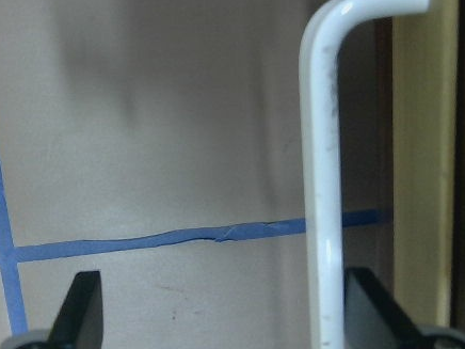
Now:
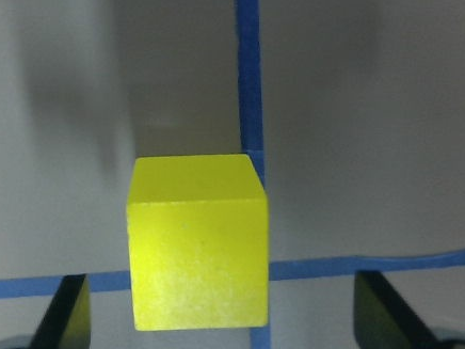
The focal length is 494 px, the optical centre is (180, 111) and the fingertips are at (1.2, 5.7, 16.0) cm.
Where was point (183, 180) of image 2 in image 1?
out of view
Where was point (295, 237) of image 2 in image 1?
[32, 227]
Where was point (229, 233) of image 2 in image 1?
out of view
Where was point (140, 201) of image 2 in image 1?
out of view
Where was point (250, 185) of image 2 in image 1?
out of view
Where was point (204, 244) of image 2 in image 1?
out of view
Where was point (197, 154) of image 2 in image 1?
out of view
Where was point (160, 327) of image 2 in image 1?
out of view
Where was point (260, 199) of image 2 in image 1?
out of view
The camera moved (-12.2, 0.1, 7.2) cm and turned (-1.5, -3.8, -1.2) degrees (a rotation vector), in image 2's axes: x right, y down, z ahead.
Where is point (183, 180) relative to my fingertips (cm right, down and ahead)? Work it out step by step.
In image 1: out of view, so can't triangulate
Depth by eye ≈ 19.1 cm
Right of the camera = (x − centre x) × depth ÷ focal length = (183 − 180) × 19.1 ÷ 494 = 0.1 cm
Down from the camera = (y − centre y) × depth ÷ focal length = (180 − 111) × 19.1 ÷ 494 = 2.7 cm
From the fingertips = (right, down, depth) − fingertips = (0.1, 2.7, 19.1) − (1.2, 5.7, 16.0) = (-1.1, -3.0, 3.1) cm
Would the fingertips close on that exact spot? no
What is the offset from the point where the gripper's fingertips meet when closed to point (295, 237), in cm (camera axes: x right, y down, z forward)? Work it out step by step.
In image 1: (32, 227)
Lens distortion: small
With the camera's turn undone = (32, 227) rotated by (1.5, 3.8, 1.2) degrees = (66, 209)
Disparity in x = 66 − 295 = -229 px
Pixels from centre = 66 − 180 = -114 px
Depth = (focal length × move right − pixels from centre × move ahead) ÷ disparity = (494 × (-12.2) − (-114) × 7.2) ÷ (-229) = (-6026.8 − (-820.8)) ÷ (-229) = -5206 ÷ (-229) = 22.7 cm
Right of the camera = (x − centre x) × depth ÷ focal length = (295 − 180) × 22.7 ÷ 494 = 5.3 cm
Down from the camera = (y − centre y) × depth ÷ focal length = (237 − 111) × 22.7 ÷ 494 = 5.8 cm
From the fingertips = (right, down, depth) − fingertips = (5.3, 5.8, 22.7) − (1.2, 5.7, 16.0) = (4.1, 0.1, 6.7) cm
Would the fingertips close on that exact spot? no
